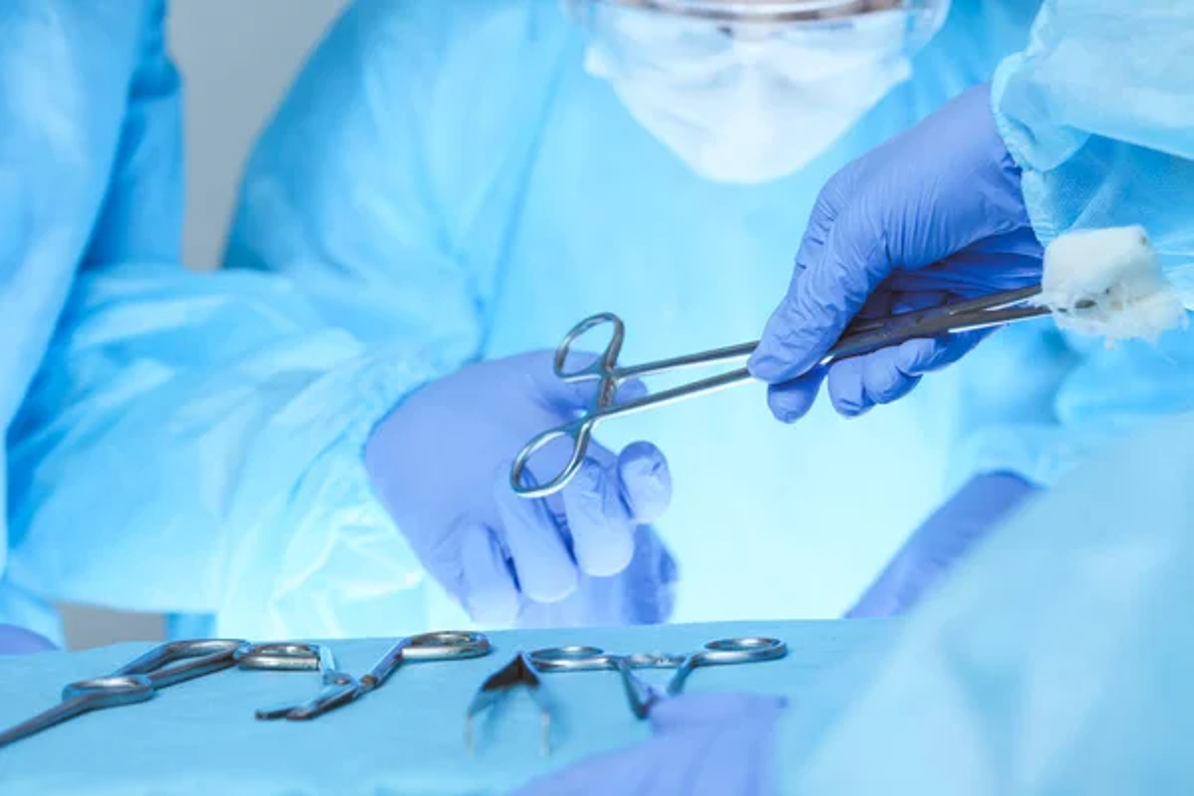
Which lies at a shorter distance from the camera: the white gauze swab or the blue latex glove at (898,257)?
It looks like the white gauze swab is nearer.
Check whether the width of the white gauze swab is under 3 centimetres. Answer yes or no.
No.
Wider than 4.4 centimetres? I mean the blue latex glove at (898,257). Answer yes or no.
Yes.
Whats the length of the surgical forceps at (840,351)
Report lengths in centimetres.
That's around 23.5 centimetres.
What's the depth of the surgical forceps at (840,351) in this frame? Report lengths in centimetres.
That's 92.4 centimetres.
